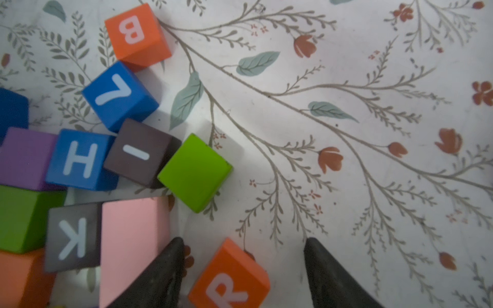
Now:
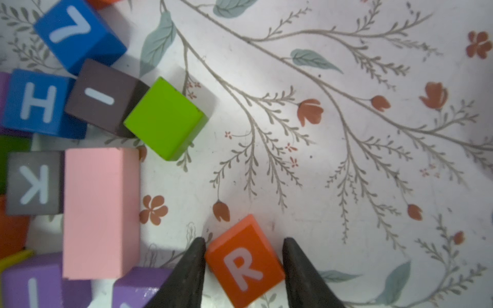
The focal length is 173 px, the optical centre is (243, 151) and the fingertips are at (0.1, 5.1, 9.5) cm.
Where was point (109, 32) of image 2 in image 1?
[146, 95]
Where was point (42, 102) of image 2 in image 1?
[84, 159]
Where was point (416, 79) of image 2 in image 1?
[429, 126]
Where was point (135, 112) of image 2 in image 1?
[168, 166]
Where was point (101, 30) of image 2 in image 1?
[140, 93]
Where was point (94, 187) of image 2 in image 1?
[129, 240]
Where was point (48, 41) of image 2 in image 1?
[93, 104]
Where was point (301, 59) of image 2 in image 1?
[318, 111]
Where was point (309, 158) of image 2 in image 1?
[332, 205]
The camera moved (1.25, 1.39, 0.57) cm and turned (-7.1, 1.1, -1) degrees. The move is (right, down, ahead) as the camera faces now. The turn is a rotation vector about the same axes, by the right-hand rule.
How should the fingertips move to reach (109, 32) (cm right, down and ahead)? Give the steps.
Same point in image 1: (146, 95)
Lens distortion: small, but non-square pixels can throw off triangulation
Estimated depth ≈ 9.1 cm
Right of the camera ≈ -7.1 cm
Down from the camera ≈ -5.9 cm
Offset = (right, down, depth) − fingertips = (-7.1, -5.9, 9.1) − (0.1, 5.1, 9.5) = (-7.2, -11.0, -0.4) cm
Between the fingers? no
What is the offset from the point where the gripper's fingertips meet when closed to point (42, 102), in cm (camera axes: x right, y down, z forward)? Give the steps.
Same point in image 1: (84, 159)
Lens distortion: small
Corrected for the turn = (84, 159) rotated by (7.1, -1.1, 1) degrees = (77, 135)
Disparity in x = 77 − 42 = 35 px
Pixels from centre = 77 − 243 = -166 px
Depth = (focal length × move right − pixels from centre × move ahead) / disparity = (173 × 1.25 − (-166) × 0.57) / 35 = (216.25 − (-94.62)) / 35 = 310.87 / 35 = 8.9 cm
Right of the camera = (x − centre x) × depth / focal length = (42 − 243) × 8.9 / 173 = -10.3 cm
Down from the camera = (y − centre y) × depth / focal length = (102 − 151) × 8.9 / 173 = -2.5 cm
Offset = (right, down, depth) − fingertips = (-10.3, -2.5, 8.9) − (0.1, 5.1, 9.5) = (-10.4, -7.6, -0.6) cm
Between the fingers? no
